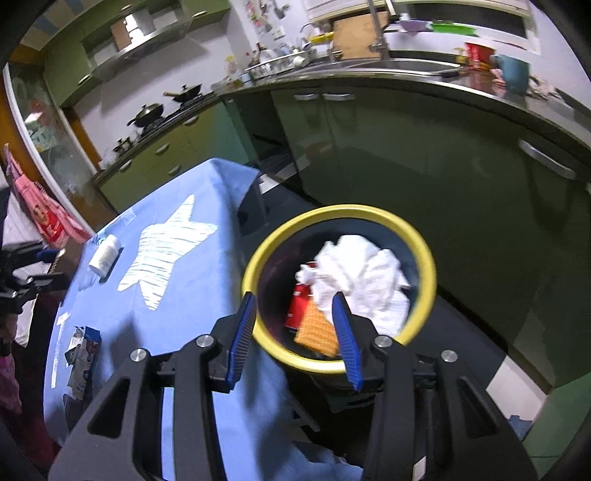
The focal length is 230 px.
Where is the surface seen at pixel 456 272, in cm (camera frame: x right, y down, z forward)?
(56.4, 10.1, 63.0)

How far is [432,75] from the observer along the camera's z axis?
0.368 m

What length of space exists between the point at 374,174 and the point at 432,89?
0.413 m

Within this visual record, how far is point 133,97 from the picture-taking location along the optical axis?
145.3cm

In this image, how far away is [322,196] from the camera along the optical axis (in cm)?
125.1

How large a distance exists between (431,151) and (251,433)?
642mm

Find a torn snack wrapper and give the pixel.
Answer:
[83, 348]

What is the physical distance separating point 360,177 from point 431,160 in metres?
0.358

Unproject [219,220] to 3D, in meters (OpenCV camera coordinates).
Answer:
(-0.110, -0.034, 0.327)

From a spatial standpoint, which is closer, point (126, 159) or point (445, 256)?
point (445, 256)

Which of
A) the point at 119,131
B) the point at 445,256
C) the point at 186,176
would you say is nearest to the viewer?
the point at 186,176

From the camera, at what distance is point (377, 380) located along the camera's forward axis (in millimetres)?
62

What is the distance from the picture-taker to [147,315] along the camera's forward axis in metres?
0.244

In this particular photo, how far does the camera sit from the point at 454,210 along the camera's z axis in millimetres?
510

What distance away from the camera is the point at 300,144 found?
106.5 cm

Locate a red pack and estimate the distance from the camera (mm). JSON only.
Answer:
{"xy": [298, 307], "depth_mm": 322}

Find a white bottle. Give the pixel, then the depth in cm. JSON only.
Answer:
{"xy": [105, 254], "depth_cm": 34.2}

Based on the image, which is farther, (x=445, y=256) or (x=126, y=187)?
(x=126, y=187)

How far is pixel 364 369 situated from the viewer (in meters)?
0.067

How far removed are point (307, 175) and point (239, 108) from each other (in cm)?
76.5
